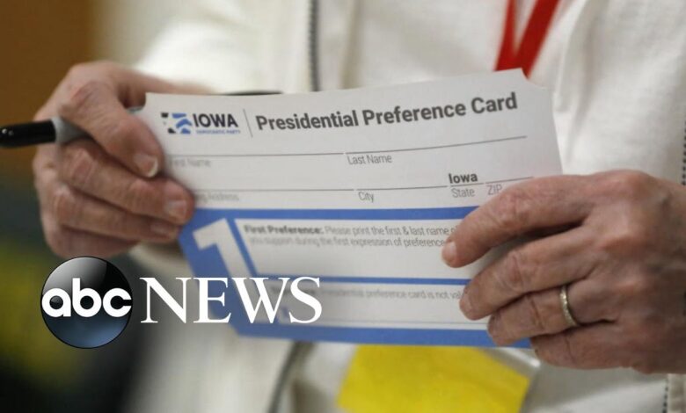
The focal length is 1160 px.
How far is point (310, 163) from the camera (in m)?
0.60
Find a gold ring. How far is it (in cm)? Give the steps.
Position in the image: (566, 307)
Endpoints: (562, 286), (572, 326)
Span in pixels = √((572 − 562)² + (326 − 286)²) = 41 px
Physical span ≈ 2.0 cm
Depth = focal length × physical span / span in pixels = 1160 × 2.0 / 41 = 56.6 cm
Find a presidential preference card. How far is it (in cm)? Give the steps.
Position in the image: (350, 197)
Endpoints: (185, 228), (558, 169)
Span in pixels = √((558 − 185)² + (228 − 169)²) = 378 px
Physical span ≈ 19.7 cm
Depth = focal length × physical span / span in pixels = 1160 × 19.7 / 378 = 60.5 cm
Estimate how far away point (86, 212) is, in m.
0.69
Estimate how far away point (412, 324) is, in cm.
64.0
